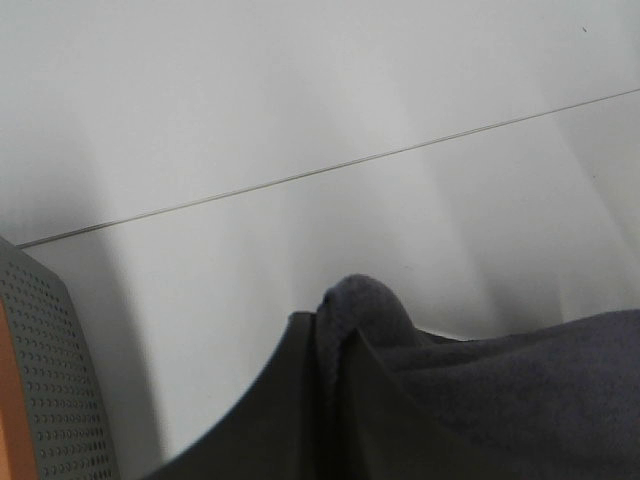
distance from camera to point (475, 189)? 52.0 cm.
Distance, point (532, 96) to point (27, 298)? 53.4 cm.
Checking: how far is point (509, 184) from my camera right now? 52.3 cm.
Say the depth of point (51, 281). 42.8 cm.
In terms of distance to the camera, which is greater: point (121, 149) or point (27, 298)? Point (121, 149).
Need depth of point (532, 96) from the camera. 56.5 cm.
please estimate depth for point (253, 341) 45.7 cm.
